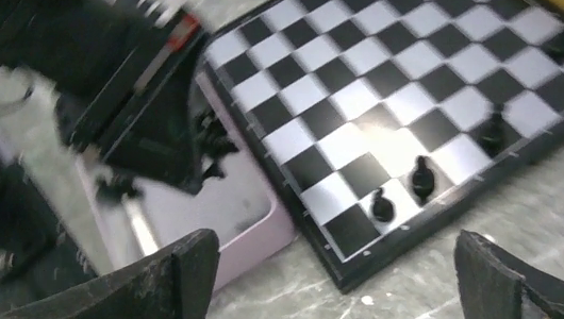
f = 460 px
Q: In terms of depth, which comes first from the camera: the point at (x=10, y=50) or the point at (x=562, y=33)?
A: Looks like the point at (x=10, y=50).
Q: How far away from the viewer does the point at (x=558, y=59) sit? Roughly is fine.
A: It's roughly 34 centimetres from the lens.
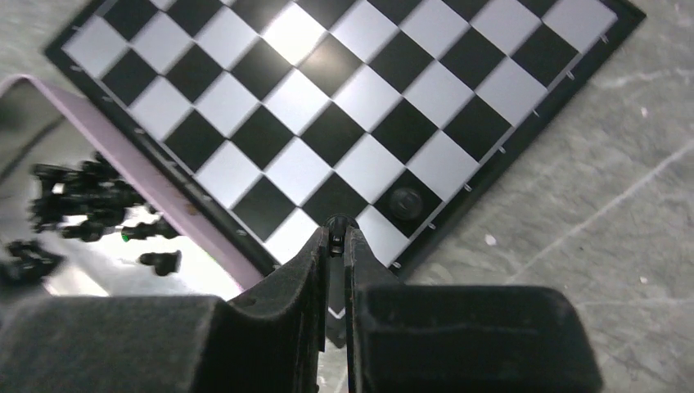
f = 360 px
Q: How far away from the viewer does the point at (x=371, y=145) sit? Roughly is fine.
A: It's roughly 22 centimetres from the lens.
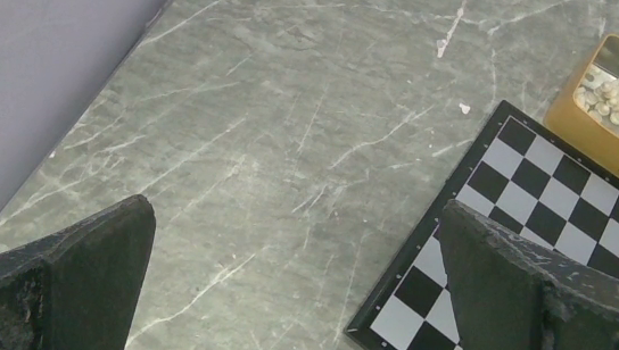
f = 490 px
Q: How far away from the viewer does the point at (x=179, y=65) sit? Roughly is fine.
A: It's roughly 48 centimetres from the lens.
